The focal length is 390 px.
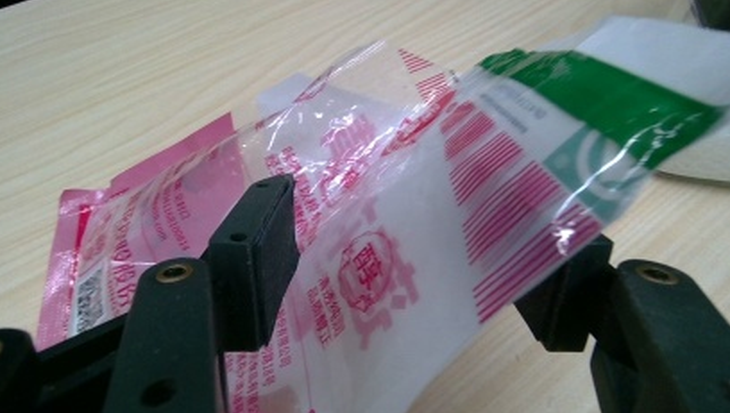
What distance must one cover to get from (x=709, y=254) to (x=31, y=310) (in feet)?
0.981

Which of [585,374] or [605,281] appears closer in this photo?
[605,281]

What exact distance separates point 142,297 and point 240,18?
0.297 metres

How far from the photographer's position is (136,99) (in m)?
0.255

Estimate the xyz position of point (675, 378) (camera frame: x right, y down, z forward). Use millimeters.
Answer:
(39, 21, 48)

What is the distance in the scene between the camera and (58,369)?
2.41 inches

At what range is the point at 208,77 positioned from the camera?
262 mm

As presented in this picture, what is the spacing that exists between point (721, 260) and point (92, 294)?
26.7cm

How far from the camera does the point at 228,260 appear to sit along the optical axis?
0.071 metres

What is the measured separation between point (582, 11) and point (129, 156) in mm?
319

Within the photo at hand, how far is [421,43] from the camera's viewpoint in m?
0.268

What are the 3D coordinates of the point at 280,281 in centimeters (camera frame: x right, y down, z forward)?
(-1.9, 1.7, 8.6)

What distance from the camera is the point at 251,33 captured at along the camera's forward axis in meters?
0.290

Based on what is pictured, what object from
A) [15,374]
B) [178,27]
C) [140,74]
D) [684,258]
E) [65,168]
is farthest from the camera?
[178,27]

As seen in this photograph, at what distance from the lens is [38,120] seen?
0.815 feet

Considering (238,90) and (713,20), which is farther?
(238,90)

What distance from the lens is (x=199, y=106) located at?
246 millimetres

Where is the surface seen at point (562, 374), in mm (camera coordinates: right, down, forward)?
(74, 63, 144)

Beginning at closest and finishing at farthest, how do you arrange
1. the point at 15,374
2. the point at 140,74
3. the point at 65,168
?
the point at 15,374 < the point at 65,168 < the point at 140,74

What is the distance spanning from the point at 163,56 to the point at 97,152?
0.095 meters

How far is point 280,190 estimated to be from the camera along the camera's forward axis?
89mm

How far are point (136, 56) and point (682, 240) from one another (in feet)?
1.153

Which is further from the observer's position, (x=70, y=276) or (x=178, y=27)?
(x=178, y=27)
